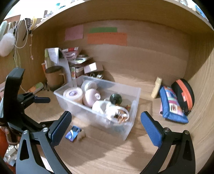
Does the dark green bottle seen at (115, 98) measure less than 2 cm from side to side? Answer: no
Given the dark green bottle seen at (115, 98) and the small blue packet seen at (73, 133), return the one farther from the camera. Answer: dark green bottle
